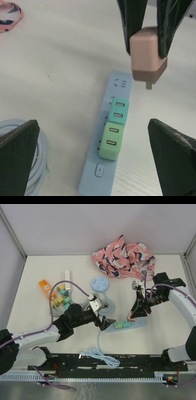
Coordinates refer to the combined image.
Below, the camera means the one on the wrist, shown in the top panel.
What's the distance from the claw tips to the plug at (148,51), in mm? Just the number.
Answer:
82
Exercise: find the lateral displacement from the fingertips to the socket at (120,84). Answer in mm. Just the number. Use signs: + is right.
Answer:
48
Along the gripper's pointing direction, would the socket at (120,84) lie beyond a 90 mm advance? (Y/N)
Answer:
Y
